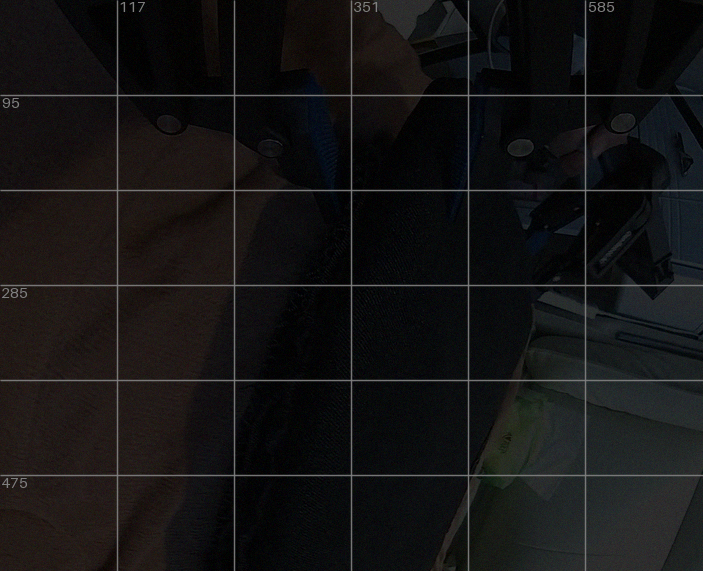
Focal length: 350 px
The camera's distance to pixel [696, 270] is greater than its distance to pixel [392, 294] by 25.1 cm.
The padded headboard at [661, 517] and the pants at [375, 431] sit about 58.1 cm from each other.
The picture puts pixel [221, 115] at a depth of 7.2 cm.
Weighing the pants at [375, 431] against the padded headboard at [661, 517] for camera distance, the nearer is the pants.
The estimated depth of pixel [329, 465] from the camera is 8.2 cm.
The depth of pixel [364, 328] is 9.2 cm.
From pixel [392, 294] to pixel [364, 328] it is 1.3 cm.
